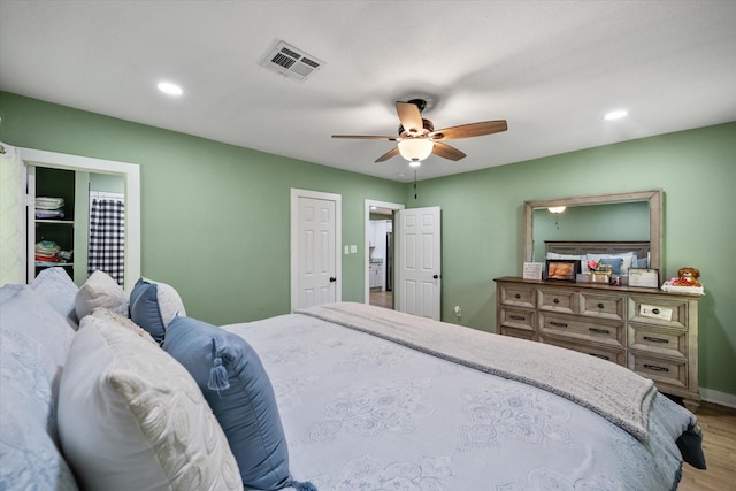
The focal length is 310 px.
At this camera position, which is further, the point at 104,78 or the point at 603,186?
the point at 603,186

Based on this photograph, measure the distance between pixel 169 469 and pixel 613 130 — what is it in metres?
3.83

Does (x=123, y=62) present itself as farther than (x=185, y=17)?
Yes

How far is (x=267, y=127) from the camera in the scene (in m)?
2.83

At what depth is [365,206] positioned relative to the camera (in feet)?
15.2

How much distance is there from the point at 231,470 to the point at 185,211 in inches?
114

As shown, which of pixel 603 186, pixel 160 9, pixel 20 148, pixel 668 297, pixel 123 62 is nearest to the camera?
pixel 160 9

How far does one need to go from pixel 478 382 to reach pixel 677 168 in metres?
3.21

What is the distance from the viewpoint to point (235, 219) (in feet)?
10.9

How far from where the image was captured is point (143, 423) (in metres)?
0.50

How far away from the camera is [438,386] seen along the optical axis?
129 centimetres

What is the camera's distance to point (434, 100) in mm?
2279

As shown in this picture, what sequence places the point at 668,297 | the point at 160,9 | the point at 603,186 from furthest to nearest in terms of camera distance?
the point at 603,186 > the point at 668,297 > the point at 160,9

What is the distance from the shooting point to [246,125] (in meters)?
2.80

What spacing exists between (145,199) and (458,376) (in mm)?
2923

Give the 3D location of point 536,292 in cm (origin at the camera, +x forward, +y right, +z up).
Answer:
(340, 185, -52)

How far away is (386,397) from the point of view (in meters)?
1.21

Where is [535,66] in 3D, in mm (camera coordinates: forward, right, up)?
(1871, 1011, 1084)

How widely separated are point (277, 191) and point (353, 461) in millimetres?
3235

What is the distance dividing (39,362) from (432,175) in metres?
4.56

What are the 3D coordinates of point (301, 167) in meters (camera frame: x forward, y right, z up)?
(3.90, -0.83, 0.98)

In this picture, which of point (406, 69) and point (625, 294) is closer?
point (406, 69)

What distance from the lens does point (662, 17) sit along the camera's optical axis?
1.49 m
